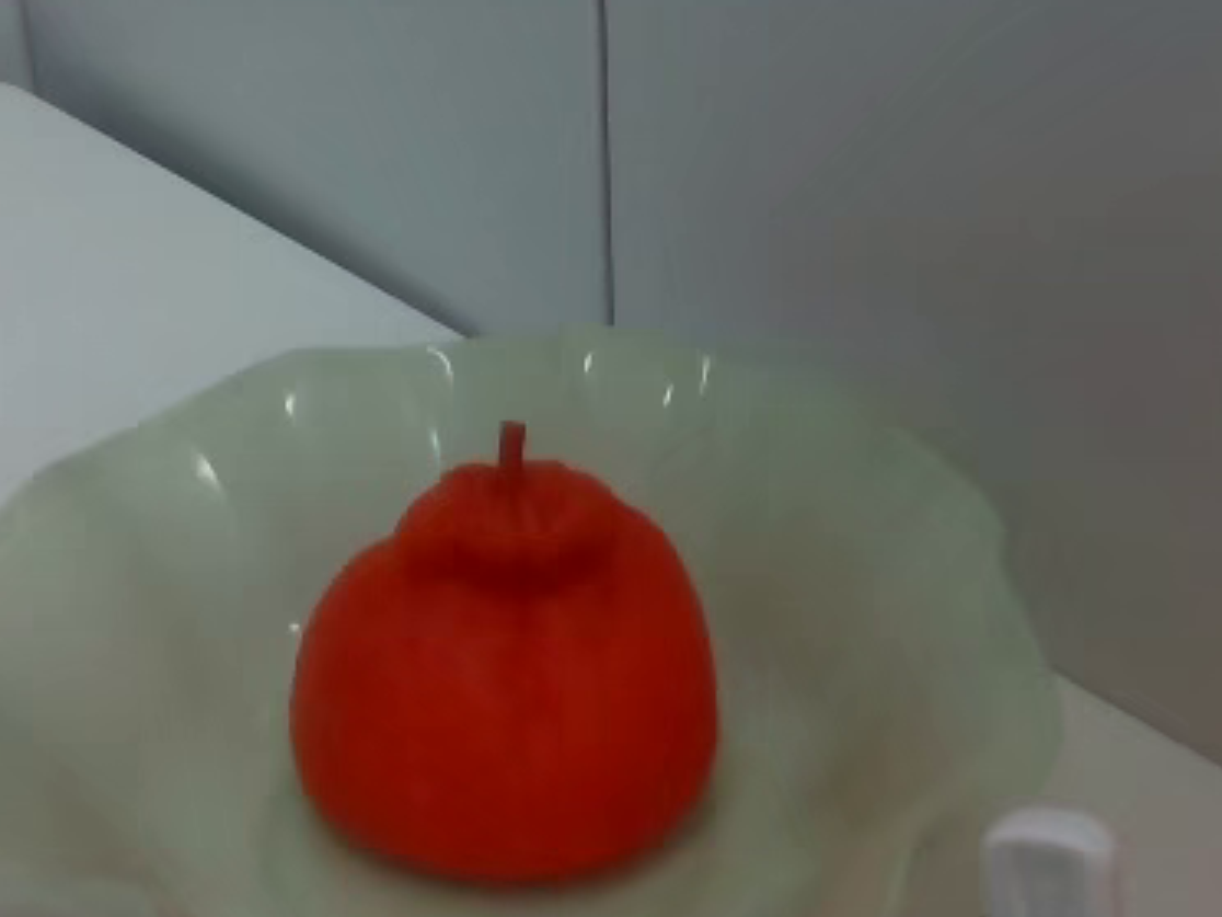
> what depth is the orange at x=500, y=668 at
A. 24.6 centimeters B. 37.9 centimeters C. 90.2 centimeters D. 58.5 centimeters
B. 37.9 centimeters
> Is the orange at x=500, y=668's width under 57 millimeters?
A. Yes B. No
B. No
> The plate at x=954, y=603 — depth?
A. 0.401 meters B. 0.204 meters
A. 0.401 meters
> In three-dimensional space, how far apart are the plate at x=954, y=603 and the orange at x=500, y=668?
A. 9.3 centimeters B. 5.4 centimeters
A. 9.3 centimeters
